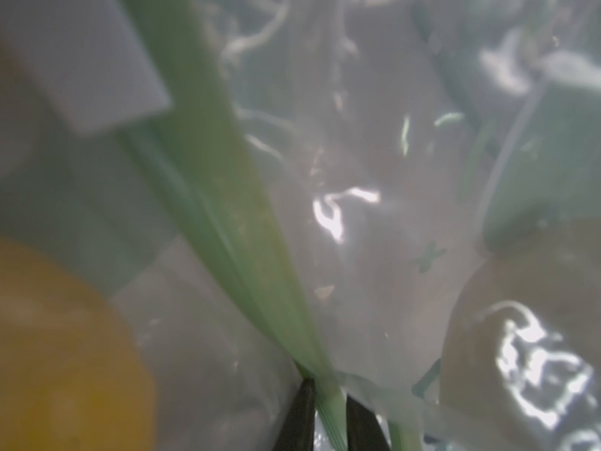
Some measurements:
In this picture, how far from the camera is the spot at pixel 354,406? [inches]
Along the camera's viewing axis, the spot at pixel 354,406 is 2.9 in out.
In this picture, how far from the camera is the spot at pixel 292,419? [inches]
Along the camera's viewing axis, the spot at pixel 292,419 is 2.7 in out.
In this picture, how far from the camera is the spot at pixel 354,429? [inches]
Along the camera's viewing axis, the spot at pixel 354,429 is 2.6 in out.
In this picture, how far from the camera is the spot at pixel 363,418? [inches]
Along the camera's viewing axis, the spot at pixel 363,418 is 2.7 in out.
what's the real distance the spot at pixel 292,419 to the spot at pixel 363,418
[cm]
The distance separating the spot at pixel 292,419 and the spot at pixel 363,418 is roughly 2.0 cm.
